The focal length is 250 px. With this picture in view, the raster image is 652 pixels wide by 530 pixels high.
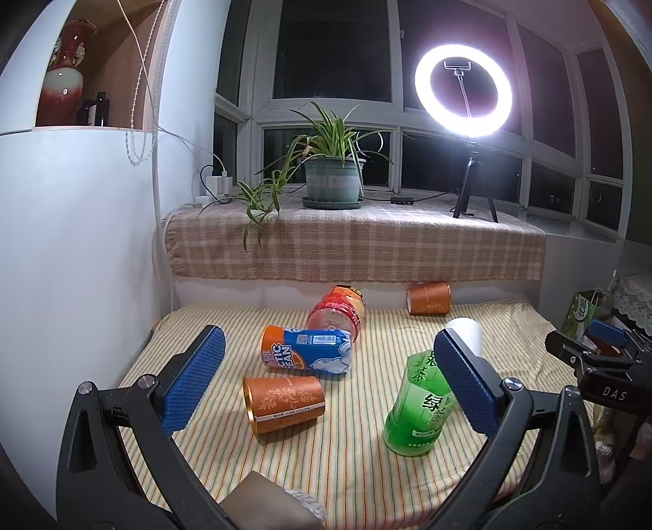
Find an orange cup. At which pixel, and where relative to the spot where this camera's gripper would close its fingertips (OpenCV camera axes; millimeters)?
(285, 402), offset (-43, 117, 99)

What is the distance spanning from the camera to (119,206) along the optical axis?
1.097 ft

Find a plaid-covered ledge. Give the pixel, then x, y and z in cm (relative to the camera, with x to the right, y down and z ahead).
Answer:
[355, 249], at (5.4, -1.7, 48.7)

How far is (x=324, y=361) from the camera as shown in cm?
31.5

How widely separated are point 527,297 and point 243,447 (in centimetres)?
74.8

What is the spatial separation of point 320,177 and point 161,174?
1.201 feet

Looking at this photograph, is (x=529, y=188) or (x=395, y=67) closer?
(x=395, y=67)

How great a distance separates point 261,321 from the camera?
0.469 meters

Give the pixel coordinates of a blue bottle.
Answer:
(308, 353)

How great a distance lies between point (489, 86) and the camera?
0.426 metres

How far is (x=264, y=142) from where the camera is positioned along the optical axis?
3.690 feet

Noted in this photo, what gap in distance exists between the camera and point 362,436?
0.781 ft

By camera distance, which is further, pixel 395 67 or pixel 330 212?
pixel 395 67

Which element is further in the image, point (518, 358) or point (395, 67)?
point (395, 67)

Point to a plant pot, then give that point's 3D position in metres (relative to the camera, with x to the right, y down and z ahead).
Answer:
(332,184), at (0.012, -0.164, 0.540)

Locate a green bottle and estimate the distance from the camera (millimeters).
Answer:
(422, 402), 177 millimeters

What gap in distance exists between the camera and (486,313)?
47.4cm

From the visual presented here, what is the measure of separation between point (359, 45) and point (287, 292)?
1.295 meters

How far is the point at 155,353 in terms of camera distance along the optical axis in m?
0.341

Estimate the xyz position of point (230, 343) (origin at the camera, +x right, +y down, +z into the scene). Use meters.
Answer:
(-0.168, 0.149, 0.395)

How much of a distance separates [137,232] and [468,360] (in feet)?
1.790

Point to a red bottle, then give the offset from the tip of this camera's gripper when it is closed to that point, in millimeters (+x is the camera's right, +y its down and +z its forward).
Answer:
(336,312), offset (14, 46, 238)

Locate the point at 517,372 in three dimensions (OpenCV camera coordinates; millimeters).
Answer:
(321, 193, 300)
